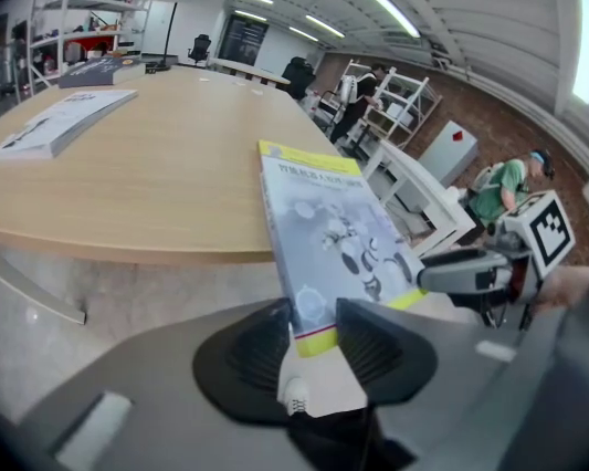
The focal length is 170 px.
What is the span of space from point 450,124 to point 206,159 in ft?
9.96

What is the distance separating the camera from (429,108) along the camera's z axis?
211.5cm

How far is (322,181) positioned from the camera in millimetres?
221

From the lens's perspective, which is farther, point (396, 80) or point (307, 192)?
point (396, 80)

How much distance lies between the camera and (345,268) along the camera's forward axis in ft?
0.49

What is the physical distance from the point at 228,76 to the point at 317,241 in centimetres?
91.2

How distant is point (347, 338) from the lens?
0.09m

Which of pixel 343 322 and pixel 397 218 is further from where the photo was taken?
pixel 397 218

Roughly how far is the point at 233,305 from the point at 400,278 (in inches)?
30.92

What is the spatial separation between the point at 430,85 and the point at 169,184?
444.7cm

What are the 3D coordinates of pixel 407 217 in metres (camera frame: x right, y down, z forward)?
(1.703, -0.254, 2.202)

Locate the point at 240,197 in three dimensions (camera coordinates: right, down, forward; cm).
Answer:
(-6.0, -4.1, 17.7)

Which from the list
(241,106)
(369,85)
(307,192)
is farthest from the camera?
(369,85)

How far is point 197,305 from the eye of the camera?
698mm

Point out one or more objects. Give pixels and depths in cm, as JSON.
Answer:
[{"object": "grey book", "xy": [327, 227], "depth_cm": 17.2}]

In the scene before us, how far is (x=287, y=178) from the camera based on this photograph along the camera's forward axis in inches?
7.81

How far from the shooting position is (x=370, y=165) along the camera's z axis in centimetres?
116.8

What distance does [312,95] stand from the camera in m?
2.50
